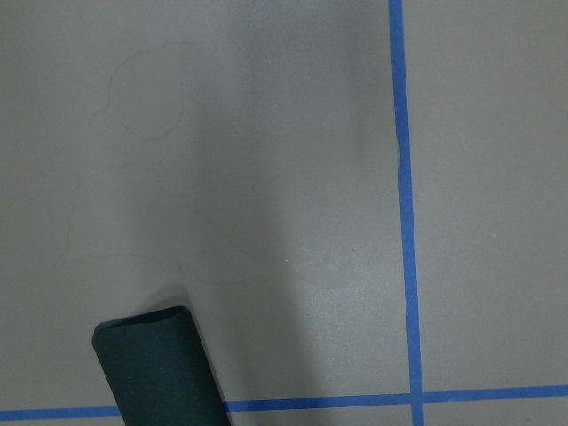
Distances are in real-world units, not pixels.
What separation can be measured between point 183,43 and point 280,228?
0.163m

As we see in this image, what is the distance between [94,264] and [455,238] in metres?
0.299

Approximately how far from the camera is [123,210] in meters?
0.340

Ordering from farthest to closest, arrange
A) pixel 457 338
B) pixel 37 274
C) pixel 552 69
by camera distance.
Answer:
pixel 37 274
pixel 457 338
pixel 552 69

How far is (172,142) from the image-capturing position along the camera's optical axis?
329mm

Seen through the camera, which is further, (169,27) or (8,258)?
(8,258)

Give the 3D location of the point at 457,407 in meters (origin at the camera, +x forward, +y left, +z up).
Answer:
(0.342, -0.145, -0.165)

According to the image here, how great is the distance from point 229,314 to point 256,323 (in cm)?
2.5

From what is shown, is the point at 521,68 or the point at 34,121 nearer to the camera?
the point at 521,68

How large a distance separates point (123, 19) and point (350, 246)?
251mm

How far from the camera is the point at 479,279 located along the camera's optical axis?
0.325m

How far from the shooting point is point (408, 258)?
1.074 ft

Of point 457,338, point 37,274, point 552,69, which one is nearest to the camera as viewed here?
point 552,69

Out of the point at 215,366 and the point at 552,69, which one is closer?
the point at 552,69

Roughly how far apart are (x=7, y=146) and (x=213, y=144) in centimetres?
17.5

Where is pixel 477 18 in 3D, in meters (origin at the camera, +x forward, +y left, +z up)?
(0.298, -0.141, 0.141)

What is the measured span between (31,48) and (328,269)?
298mm

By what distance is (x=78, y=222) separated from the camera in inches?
13.58

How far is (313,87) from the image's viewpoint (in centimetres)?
31.4

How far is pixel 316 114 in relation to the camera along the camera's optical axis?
1.040ft

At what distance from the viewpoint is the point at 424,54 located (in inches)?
11.99

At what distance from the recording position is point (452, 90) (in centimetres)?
30.7

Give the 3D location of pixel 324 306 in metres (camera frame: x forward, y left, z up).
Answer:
(0.339, -0.033, -0.079)
